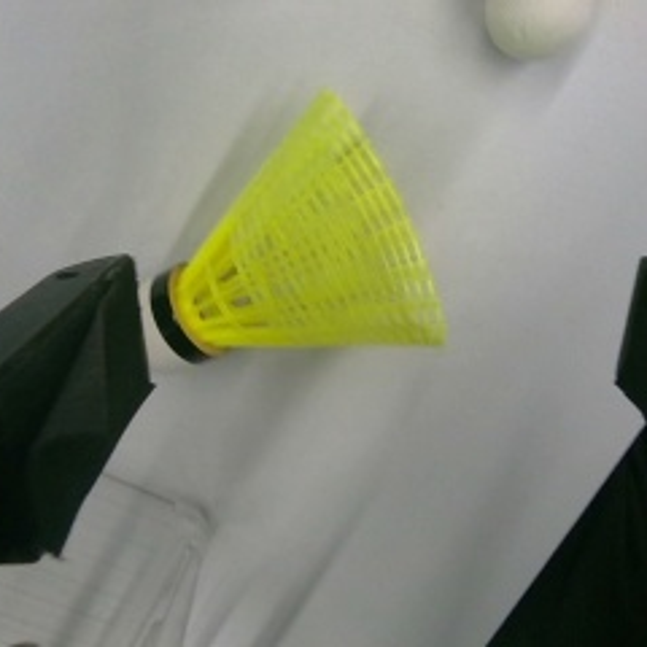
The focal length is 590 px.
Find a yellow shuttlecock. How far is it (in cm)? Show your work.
Position in the image: (305, 276)
Edge pixels: (285, 136), (299, 343)
Apparent span = √((299 - 285)² + (343 - 136)²) = 207 px
Physical span ≈ 5.0 cm
Depth = focal length · physical span / apparent span = 590 · 5.0 / 207 = 14.3 cm
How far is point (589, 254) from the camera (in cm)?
18.0
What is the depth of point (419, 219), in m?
0.17
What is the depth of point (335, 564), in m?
0.20
